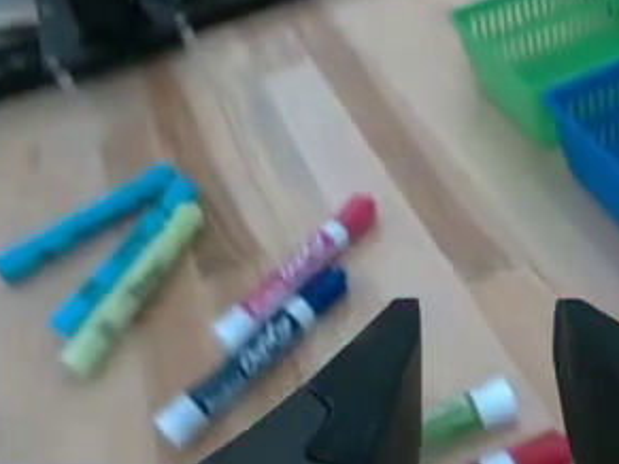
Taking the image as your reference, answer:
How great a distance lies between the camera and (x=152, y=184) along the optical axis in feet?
1.561

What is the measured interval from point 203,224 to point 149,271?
0.172ft

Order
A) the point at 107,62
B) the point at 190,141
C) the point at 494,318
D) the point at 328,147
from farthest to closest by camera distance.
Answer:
1. the point at 107,62
2. the point at 190,141
3. the point at 328,147
4. the point at 494,318

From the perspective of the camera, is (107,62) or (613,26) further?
(107,62)

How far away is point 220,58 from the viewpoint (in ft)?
1.951

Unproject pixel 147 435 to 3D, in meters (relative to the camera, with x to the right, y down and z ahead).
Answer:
(-0.078, 0.100, 0.363)

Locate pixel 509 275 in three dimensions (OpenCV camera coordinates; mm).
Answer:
(110, 24, 369)

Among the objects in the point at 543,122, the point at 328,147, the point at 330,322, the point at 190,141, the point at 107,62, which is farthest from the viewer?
the point at 107,62

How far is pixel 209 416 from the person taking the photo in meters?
0.350

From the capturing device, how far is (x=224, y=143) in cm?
51.3

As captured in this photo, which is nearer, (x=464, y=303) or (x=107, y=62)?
(x=464, y=303)

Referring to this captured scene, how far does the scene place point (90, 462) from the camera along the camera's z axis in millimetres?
361

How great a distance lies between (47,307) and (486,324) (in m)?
0.261

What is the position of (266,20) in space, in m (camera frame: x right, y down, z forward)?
(-0.036, -0.189, 0.624)

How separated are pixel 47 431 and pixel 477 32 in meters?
0.356

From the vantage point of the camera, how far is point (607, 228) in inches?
14.67

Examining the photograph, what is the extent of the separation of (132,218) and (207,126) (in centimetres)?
9.7

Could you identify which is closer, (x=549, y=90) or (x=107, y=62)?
(x=549, y=90)

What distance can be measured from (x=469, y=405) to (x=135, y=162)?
0.317 m

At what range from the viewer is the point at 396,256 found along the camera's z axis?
0.400 meters

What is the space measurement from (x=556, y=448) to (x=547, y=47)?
313 millimetres

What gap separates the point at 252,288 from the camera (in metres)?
0.411

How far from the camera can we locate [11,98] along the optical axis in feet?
2.048
